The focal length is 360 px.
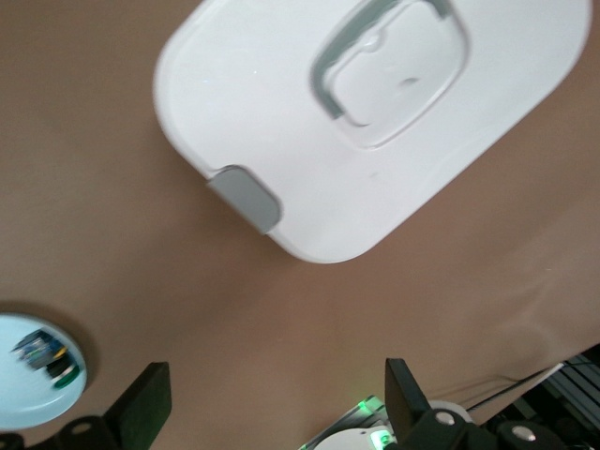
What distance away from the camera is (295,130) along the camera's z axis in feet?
0.95

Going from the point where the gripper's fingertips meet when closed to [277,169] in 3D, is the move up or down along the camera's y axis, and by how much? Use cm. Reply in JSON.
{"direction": "up", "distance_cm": 11.2}

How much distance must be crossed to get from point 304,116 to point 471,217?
1.173ft

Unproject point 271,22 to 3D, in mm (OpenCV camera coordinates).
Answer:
(-23, -147, 258)

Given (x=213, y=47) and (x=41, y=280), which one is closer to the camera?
(x=213, y=47)

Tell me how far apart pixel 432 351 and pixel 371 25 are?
1.761 feet

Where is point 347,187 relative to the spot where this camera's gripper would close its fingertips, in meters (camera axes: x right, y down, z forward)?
(0.049, -0.099, 0.151)

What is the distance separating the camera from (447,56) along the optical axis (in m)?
0.29

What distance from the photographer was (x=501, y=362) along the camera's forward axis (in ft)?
2.20

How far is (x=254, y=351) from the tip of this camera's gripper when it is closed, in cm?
41.5

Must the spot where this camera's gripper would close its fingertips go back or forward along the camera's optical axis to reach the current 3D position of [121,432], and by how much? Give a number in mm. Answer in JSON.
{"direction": "back", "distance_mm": 54}

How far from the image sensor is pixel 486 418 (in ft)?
2.38

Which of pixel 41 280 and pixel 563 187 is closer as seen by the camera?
pixel 41 280

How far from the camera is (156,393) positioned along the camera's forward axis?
5.35 inches

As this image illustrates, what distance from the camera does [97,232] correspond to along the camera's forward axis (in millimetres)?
442

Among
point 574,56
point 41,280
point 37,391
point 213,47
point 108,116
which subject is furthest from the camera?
point 37,391

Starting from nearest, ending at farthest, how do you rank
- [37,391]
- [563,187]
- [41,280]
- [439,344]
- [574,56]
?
[574,56], [41,280], [37,391], [563,187], [439,344]

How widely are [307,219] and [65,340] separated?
37.9cm

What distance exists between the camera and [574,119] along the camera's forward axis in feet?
1.66

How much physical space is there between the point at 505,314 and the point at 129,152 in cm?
63.7

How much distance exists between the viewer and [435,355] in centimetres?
63.2

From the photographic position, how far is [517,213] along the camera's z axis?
548 mm

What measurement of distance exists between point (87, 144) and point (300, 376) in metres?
0.45

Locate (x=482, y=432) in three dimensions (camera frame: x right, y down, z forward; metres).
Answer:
(0.052, 0.059, 0.105)

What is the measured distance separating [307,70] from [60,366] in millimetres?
479

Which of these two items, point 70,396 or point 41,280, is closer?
point 41,280

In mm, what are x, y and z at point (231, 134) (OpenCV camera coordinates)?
(-56, -74, 282)
